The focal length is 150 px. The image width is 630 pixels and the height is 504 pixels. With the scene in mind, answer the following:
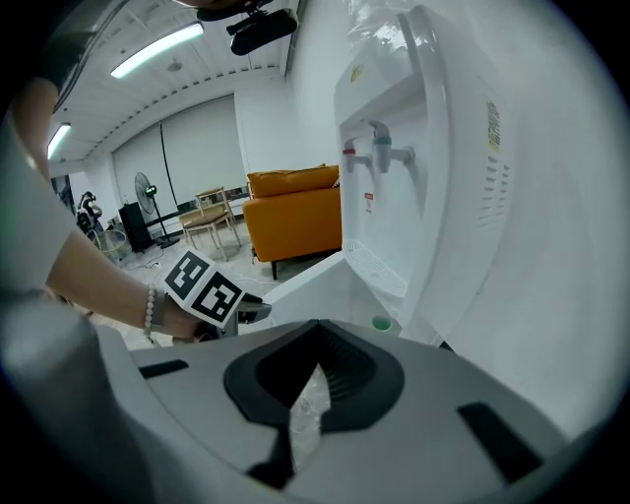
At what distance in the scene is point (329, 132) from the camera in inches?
39.62

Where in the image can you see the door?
(315, 284)

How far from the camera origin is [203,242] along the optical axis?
6.002 ft

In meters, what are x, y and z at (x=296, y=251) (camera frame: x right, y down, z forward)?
(-0.150, 0.036, 0.942)

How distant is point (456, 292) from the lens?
141mm

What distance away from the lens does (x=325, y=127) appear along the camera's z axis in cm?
104.6

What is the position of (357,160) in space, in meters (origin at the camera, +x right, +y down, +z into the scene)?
(0.075, -0.170, 0.270)

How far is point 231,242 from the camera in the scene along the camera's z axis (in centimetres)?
169.1

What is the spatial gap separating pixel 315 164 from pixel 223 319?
1.70 metres

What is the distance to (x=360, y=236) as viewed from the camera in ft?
1.25

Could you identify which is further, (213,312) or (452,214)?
(213,312)

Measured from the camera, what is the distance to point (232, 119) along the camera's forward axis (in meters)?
2.06

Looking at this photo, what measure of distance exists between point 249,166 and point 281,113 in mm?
1145

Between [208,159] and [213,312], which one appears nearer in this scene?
[213,312]

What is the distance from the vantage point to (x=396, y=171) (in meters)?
0.21

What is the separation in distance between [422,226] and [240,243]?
1747mm

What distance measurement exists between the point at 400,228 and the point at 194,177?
3615mm

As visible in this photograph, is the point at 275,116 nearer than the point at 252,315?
No
